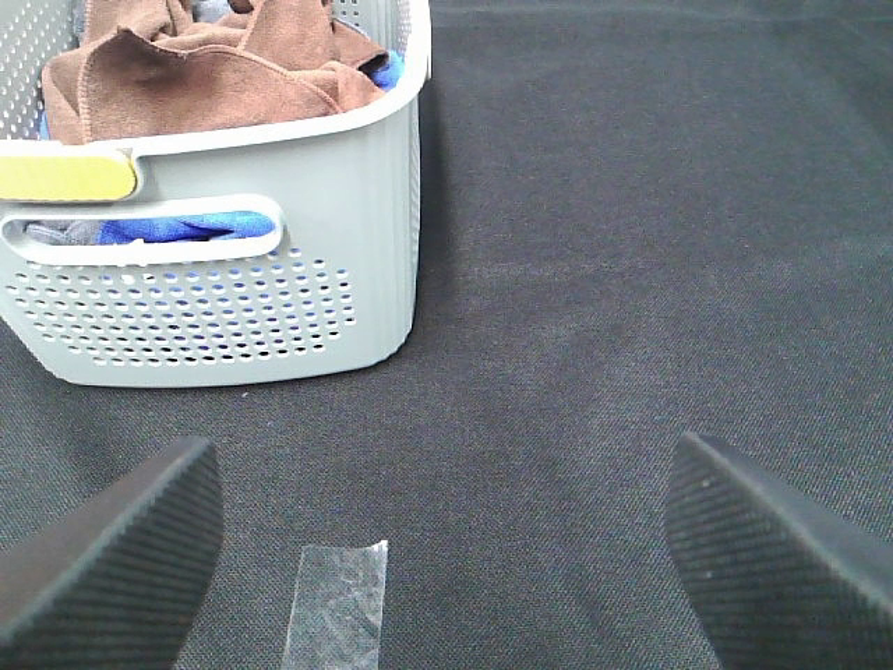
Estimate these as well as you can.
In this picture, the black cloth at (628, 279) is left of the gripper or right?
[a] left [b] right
[b]
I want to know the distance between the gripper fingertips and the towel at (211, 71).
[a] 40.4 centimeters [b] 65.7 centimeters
[a]
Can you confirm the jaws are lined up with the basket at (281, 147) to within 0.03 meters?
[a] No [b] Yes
[a]
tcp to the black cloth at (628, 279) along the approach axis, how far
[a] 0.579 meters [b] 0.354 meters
[b]
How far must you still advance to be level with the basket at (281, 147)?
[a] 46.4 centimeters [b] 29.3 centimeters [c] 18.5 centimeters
[c]
